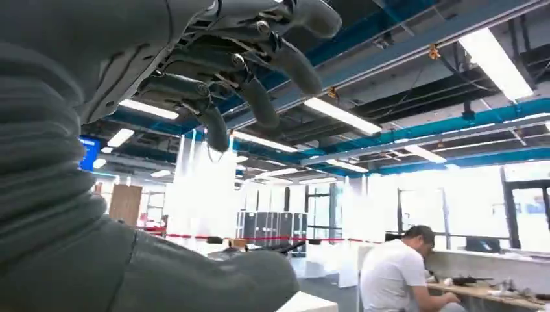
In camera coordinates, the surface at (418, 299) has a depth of one hundred forty-eight centimetres.
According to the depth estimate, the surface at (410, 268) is one hundred fifty-two centimetres from the camera.
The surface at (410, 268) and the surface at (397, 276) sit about eight centimetres from each other.
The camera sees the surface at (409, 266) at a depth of one hundred fifty-two centimetres.
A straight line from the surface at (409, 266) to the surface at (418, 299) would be seventeen centimetres long.
